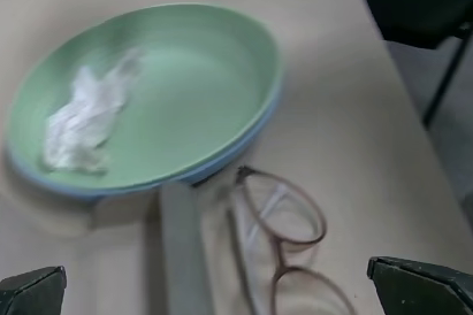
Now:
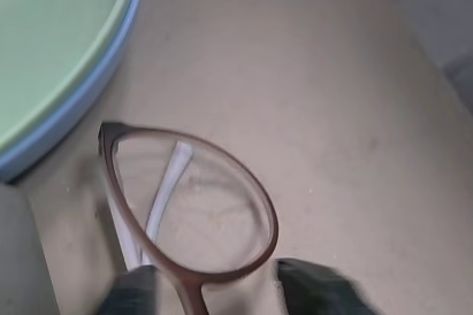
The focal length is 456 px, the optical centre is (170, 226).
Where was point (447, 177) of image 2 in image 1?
[434, 228]
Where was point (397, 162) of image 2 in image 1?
[405, 216]
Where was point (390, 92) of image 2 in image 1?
[409, 179]
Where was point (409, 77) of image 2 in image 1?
[423, 172]
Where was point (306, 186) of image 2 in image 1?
[348, 221]
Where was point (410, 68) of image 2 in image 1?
[425, 168]
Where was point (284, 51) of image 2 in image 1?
[350, 148]
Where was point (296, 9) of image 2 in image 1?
[361, 126]
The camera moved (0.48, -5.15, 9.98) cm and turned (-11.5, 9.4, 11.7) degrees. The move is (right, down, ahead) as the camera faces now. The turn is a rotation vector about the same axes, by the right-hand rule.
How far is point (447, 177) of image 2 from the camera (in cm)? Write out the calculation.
In image 1: (434, 228)
Lens distortion: small
Without the rotation = (434, 228) rotated by (11.5, -9.4, -11.7) degrees = (335, 95)
Parallax in x = 335 - 447 = -112 px
Pixels from centre = 335 - 170 = 165 px
Depth = (focal length * move right - pixels from centre * move ahead) / parallax = (456 * 0.48 - 165 * 9.98) / (-112) = (218.88 - 1646.7) / (-112) = -1427.82 / (-112) = 12.7 cm
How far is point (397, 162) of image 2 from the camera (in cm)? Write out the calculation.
In image 1: (405, 216)
Lens distortion: small
Without the rotation = (405, 216) rotated by (11.5, -9.4, -11.7) degrees = (308, 88)
Parallax in x = 308 - 397 = -89 px
Pixels from centre = 308 - 170 = 138 px
Depth = (focal length * move right - pixels from centre * move ahead) / parallax = (456 * 0.48 - 138 * 9.98) / (-89) = (218.88 - 1377.24) / (-89) = -1158.36 / (-89) = 13.0 cm
